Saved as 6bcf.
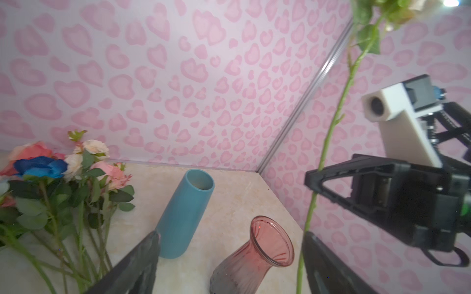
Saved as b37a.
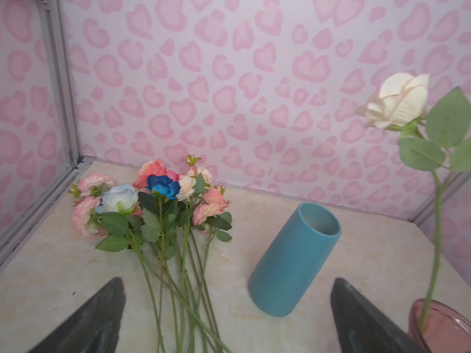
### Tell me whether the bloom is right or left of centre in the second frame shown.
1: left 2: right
2

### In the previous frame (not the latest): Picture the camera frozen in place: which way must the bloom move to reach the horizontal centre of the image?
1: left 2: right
2

